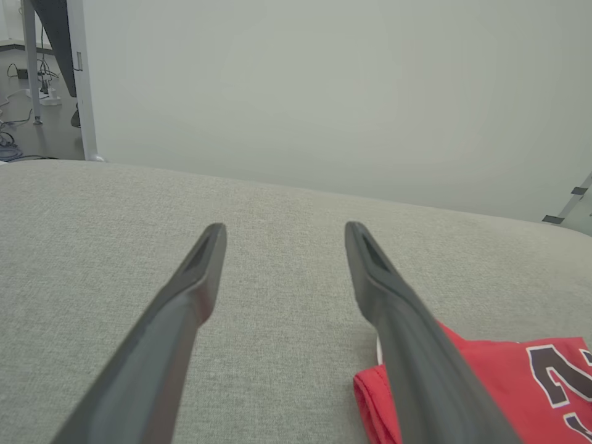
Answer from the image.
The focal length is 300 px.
Comparing pixel (550, 418) and pixel (470, 396), the more distant object is pixel (550, 418).
Comparing pixel (283, 166) and pixel (285, 292), the more distant object is pixel (283, 166).
Comparing pixel (374, 111) and pixel (324, 217), the more distant object is pixel (374, 111).
Pixel (8, 187) has a depth from the camera of 12.4 inches.
Taking depth into account, pixel (8, 187) and pixel (470, 396) are 17.8 inches apart.
